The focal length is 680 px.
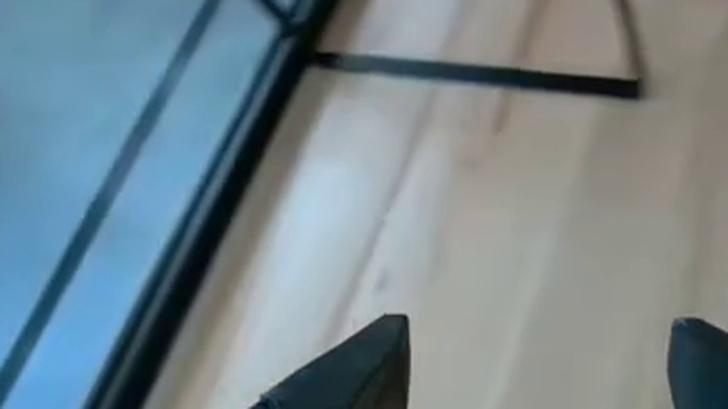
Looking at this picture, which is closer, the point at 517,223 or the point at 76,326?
the point at 517,223

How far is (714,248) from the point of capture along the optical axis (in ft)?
0.847

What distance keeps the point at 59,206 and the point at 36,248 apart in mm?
122

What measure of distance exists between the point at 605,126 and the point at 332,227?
0.483 ft

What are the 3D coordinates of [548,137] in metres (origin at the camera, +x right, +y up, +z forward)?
(0.089, 0.033, 0.321)

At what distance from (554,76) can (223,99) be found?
62.56 inches

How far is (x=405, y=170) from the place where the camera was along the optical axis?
354mm

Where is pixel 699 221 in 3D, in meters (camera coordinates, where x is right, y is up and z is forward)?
(0.141, -0.007, 0.266)

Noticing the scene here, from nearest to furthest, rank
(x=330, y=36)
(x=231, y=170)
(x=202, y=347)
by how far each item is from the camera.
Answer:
(x=202, y=347), (x=231, y=170), (x=330, y=36)

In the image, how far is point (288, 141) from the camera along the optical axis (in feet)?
1.330

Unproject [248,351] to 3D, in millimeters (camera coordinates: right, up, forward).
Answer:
(-56, -73, 352)

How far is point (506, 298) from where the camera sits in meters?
0.295

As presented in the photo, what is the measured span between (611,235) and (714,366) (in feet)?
0.692

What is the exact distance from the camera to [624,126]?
303mm

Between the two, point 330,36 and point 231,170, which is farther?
point 330,36

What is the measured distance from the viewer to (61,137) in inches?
83.02

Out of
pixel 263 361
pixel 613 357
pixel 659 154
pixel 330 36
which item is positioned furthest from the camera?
pixel 330 36

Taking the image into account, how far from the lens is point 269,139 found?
41.1 cm

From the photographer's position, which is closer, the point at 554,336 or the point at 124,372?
the point at 554,336

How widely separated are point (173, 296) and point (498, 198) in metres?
0.181

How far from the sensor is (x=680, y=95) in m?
0.296

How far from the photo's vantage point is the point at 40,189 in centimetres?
204.3

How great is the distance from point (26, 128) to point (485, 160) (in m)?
2.148
